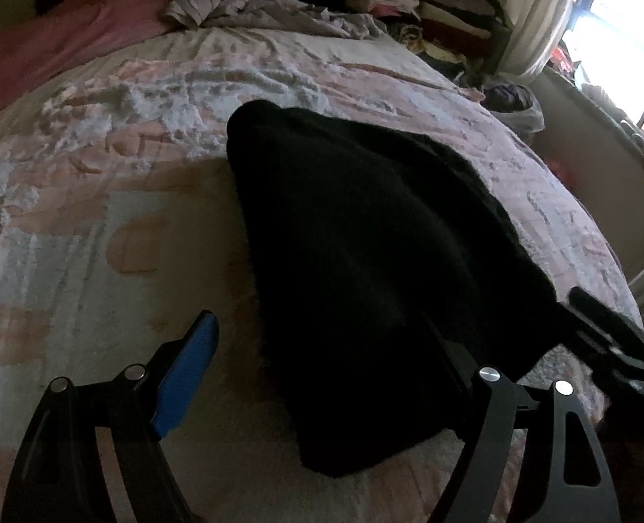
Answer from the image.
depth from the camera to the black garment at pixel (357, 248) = 133 mm
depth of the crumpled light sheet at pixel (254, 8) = 608 mm
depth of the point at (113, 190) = 185 mm
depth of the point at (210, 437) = 115 mm
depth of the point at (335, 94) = 363 mm
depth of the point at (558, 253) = 259 mm
